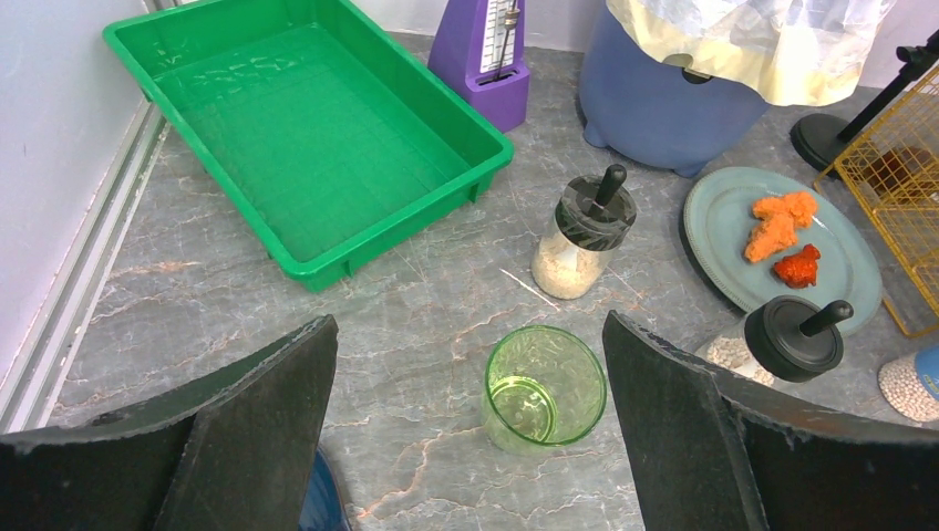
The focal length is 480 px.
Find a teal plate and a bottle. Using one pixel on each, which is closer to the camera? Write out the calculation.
Teal plate: at (725, 194), depth ≈ 54.8 cm
Bottle: at (591, 221), depth ≈ 37.2 cm
Depths: 37.2 < 54.8
Answer: bottle
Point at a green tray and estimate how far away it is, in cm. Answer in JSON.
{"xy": [343, 148], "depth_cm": 51.4}
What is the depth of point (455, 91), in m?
0.52
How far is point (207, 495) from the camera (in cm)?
7.6
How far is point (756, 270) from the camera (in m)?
0.50
